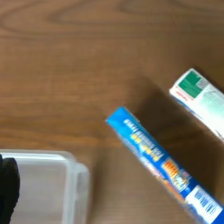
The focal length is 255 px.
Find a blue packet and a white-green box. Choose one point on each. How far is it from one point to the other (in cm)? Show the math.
Blue packet: at (164, 167), depth ≈ 27.2 cm
White-green box: at (213, 106), depth ≈ 36.2 cm
Offset across the image ≈ 9.6 cm
Depth offset = 36.2 - 27.2 = 9.0 cm
Total distance = √(offset across the image² + depth offset²) = √(9.6² + 9.0²) = 13.2 cm
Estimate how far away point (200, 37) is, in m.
0.434
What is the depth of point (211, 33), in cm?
43.4
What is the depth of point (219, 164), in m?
0.363
